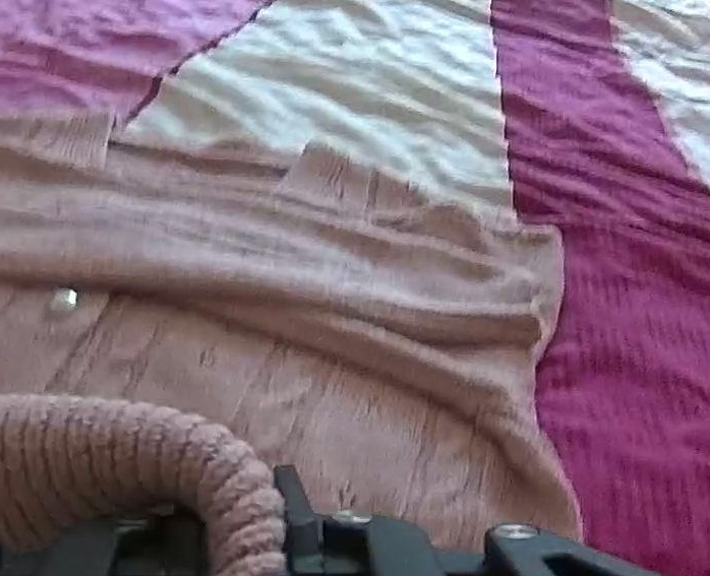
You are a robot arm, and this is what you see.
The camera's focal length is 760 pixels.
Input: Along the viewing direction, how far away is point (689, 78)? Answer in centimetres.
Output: Depth: 93.2 centimetres.
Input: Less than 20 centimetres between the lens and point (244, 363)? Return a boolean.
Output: false
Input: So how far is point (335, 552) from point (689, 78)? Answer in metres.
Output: About 1.005 metres apart.
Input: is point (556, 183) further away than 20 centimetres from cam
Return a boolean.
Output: true
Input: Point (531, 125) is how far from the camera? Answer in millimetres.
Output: I'd estimate 640 millimetres.
